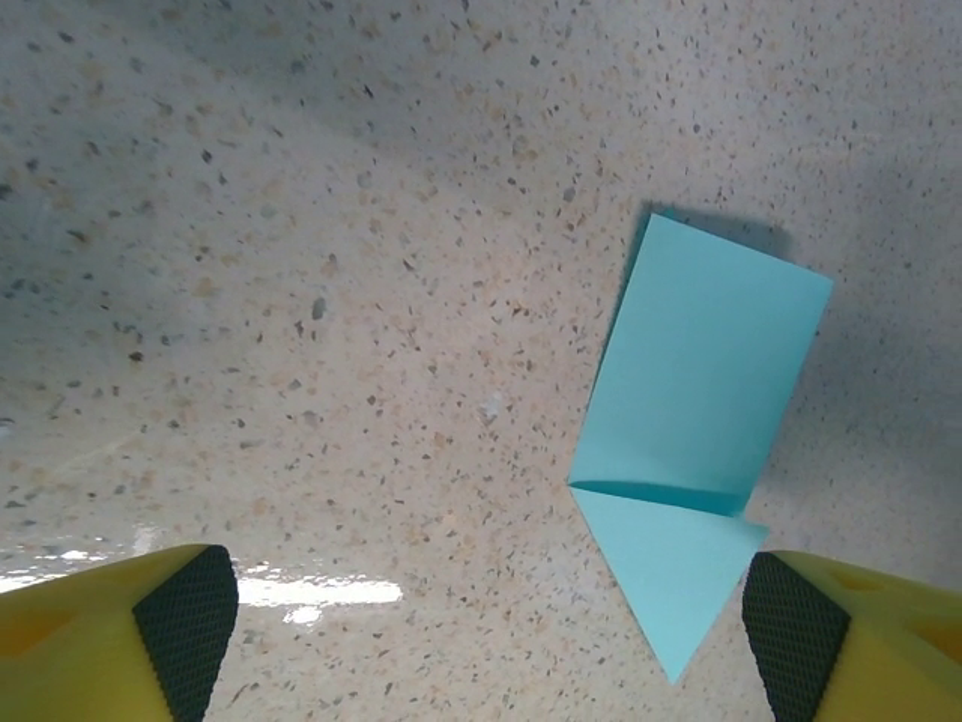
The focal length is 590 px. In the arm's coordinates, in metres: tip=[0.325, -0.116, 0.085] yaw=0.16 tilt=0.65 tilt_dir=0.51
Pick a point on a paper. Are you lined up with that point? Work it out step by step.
Paper: at (716, 322)
Spot straight below the gripper: (322, 431)
Gap right in the picture ≈ 0.164 m
Gap up in the picture ≈ 0.010 m
Picture right, in the arm's axes = (cos(yaw), sin(yaw)) = (cos(0.16), sin(0.16)) = (0.987, 0.159)
Picture up, in the arm's axes = (-sin(yaw), cos(yaw)) = (-0.159, 0.987)
Move = gap right × picture right + gap up × picture up = 0.164 × (0.987, 0.159) + 0.010 × (-0.159, 0.987) = (0.160, 0.036) m
New position = tip + move = (0.325, -0.116) + (0.160, 0.036) = (0.485, -0.080) m
Distance to move = √(0.160² + 0.036²) = 0.164 m
Lined up (within 0.02 m)? 0.164 ≥ 0.02, so no
